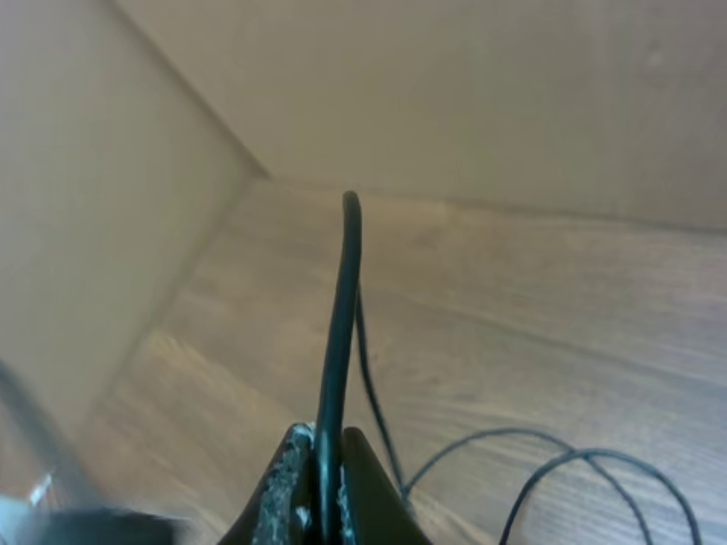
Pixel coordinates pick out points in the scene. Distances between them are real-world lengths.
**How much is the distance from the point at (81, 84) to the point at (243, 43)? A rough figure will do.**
Best guess: 33 cm.

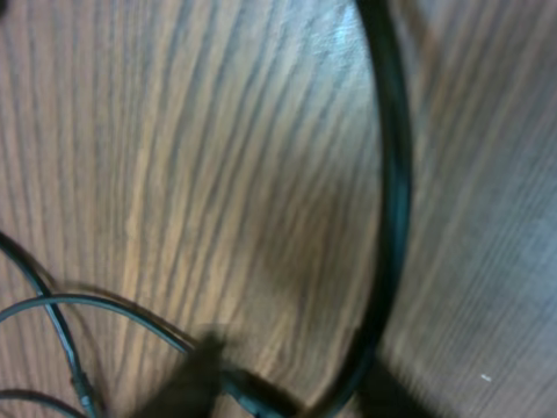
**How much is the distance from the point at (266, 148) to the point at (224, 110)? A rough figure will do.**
Best guess: 2 cm.

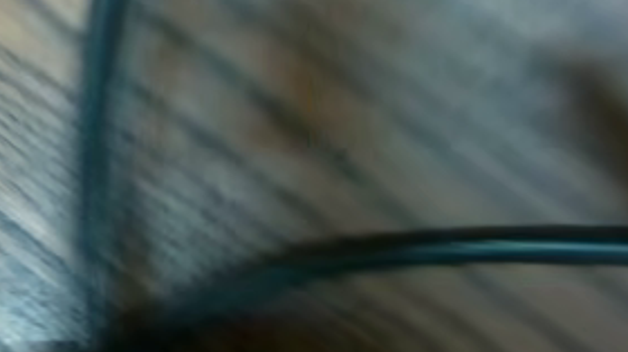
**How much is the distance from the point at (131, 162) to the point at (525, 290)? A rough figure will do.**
Best guess: 6 cm.

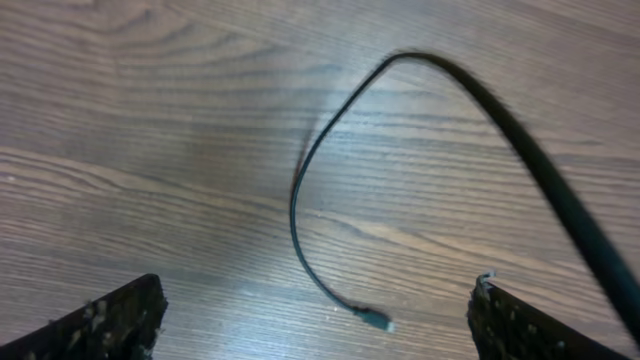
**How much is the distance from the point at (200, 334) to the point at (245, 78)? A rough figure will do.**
Best guess: 22 cm.

